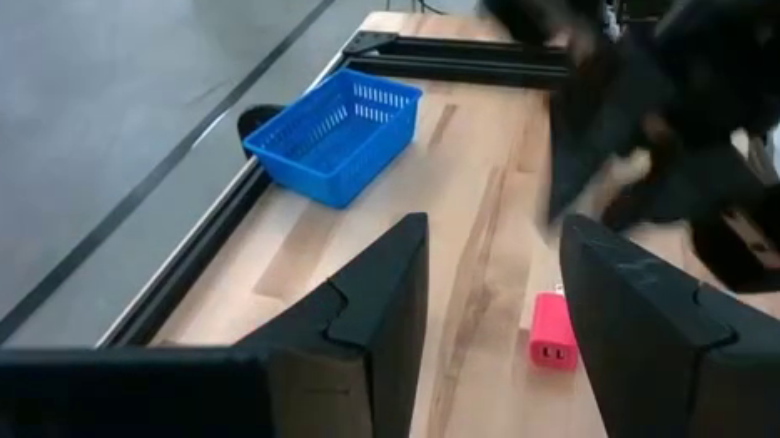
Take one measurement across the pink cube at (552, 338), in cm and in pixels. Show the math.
True size ~ 5.1 cm
Opposite edges: (552, 291), (552, 368)
Size in the image = 368 - 291 = 77 px
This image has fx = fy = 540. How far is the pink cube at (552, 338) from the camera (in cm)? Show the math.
Distance = focal length * true size / size in the image = 540 * 5.1 / 77 = 35.8 cm
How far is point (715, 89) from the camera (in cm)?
21.7
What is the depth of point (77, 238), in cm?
173.0
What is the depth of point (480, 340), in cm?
39.3
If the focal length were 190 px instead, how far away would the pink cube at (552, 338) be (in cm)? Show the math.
Distance = focal length * true size / size in the image = 190 * 5.1 / 77 = 12.6 cm
